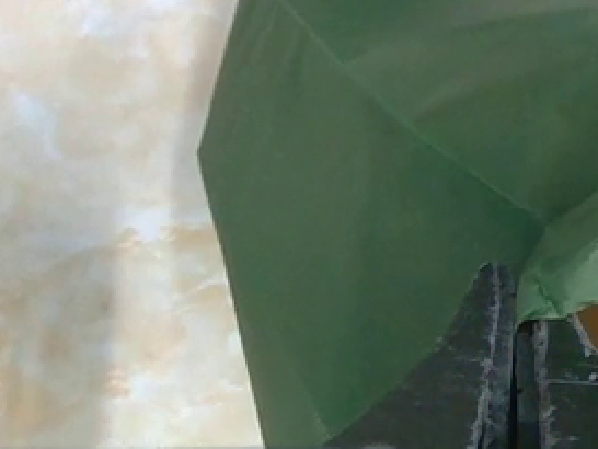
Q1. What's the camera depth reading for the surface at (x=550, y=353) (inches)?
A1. 4.1 in.

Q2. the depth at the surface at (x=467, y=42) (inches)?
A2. 6.6 in.

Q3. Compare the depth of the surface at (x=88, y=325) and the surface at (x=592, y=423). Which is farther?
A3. The surface at (x=88, y=325).

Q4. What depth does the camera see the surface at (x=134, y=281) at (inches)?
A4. 14.0 in.

